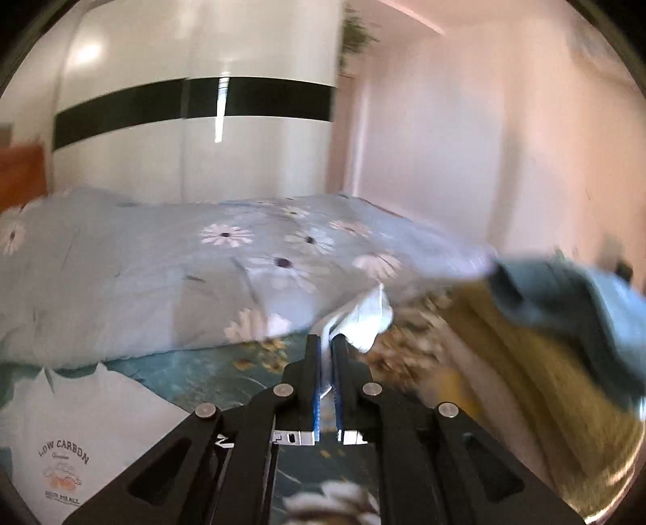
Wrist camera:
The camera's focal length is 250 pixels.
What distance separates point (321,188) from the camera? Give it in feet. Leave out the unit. 5.8
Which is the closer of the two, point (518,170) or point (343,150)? point (518,170)
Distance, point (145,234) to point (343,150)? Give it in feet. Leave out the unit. 10.0
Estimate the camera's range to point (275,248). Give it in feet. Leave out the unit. 2.3
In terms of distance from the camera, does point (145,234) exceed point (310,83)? no
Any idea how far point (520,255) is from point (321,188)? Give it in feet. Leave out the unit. 5.2
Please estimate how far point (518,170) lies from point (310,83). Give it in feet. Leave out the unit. 5.3
